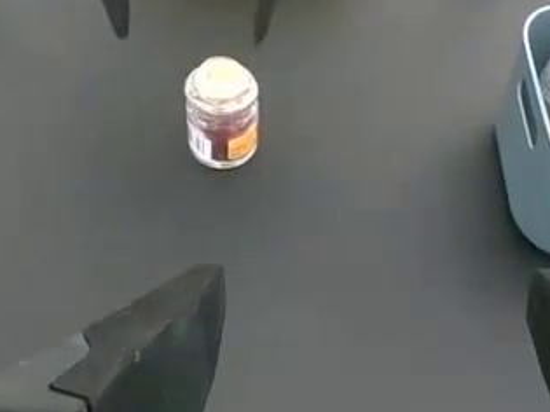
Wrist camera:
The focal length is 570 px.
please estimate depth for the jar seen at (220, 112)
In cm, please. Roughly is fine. 30 cm.
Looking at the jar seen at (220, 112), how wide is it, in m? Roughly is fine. 0.04 m.
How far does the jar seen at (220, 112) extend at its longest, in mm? 65 mm.
